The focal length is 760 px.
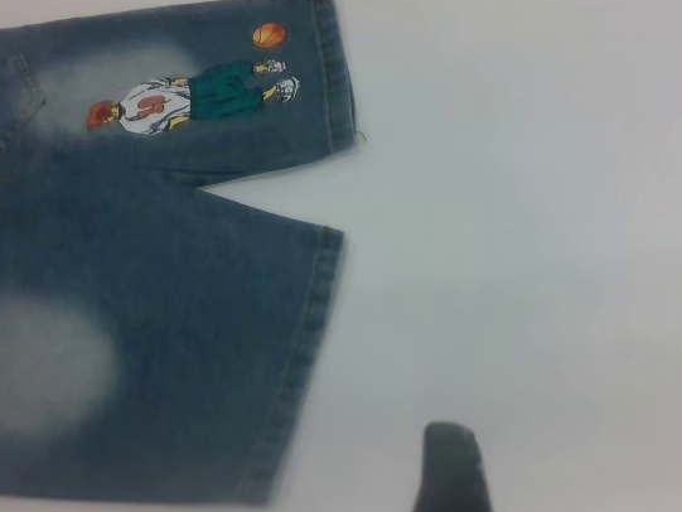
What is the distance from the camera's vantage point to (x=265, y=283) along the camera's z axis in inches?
20.05

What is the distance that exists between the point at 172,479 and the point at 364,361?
13.3 cm

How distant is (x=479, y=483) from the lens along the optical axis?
41.8cm

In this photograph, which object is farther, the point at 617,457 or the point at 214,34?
the point at 214,34

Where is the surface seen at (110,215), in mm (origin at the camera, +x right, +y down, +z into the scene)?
(-165, -29, 554)

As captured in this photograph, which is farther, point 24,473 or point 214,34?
point 214,34

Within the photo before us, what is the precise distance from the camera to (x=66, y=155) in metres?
0.591

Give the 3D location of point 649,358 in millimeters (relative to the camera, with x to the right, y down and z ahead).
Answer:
(176, 59, 439)

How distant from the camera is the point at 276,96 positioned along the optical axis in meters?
0.589

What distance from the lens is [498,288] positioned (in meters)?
0.479

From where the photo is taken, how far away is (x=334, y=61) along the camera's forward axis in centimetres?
60.4

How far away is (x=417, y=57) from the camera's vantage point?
1.949ft

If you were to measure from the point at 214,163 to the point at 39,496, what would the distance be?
0.825 ft

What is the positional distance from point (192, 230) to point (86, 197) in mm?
90

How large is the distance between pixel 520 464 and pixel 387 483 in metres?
0.073

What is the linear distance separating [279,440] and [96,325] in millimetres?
155

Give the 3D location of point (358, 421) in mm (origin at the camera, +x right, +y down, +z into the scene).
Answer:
(10, 98, 449)

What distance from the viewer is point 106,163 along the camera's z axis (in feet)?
1.900

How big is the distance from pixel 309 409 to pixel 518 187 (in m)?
0.204

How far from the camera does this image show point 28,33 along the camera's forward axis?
2.234 feet
